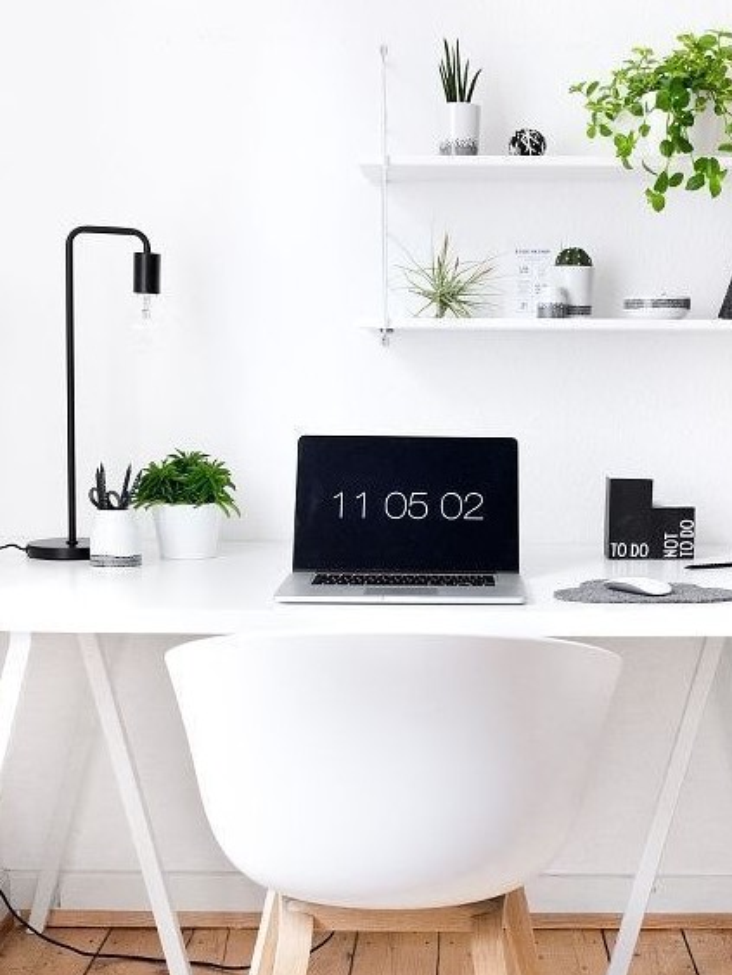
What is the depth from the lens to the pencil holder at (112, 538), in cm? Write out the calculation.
Edges: (116, 509), (116, 567)
True size parallel to the image plane ≈ 10.0 cm
Apparent size = 567 - 509 = 58 px
Focal length ≈ 1520 px
Distance from the camera = focal length × true size / apparent size = 1520 × 10.0 / 58 = 262.1 cm
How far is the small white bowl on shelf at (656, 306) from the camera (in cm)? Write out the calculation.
Edges: (622, 307), (691, 307)
True size parallel to the image plane ≈ 12.2 cm
Apparent size = 691 - 622 = 69 px
Distance from the camera = focal length × true size / apparent size = 1520 × 12.2 / 69 = 268.8 cm
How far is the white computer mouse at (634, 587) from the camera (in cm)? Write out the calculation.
Edges: (604, 583), (672, 591)
True size parallel to the image plane ≈ 10.7 cm
Apparent size = √((672 - 604)² + (591 - 583)²) = 68 px
Distance from the camera = focal length × true size / apparent size = 1520 × 10.7 / 68 = 239.2 cm
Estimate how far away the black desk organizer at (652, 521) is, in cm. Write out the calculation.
Edges: (604, 520), (696, 520)
True size parallel to the image plane ≈ 16.6 cm
Apparent size = 696 - 604 = 92 px
Distance from the camera = focal length × true size / apparent size = 1520 × 16.6 / 92 = 274.3 cm
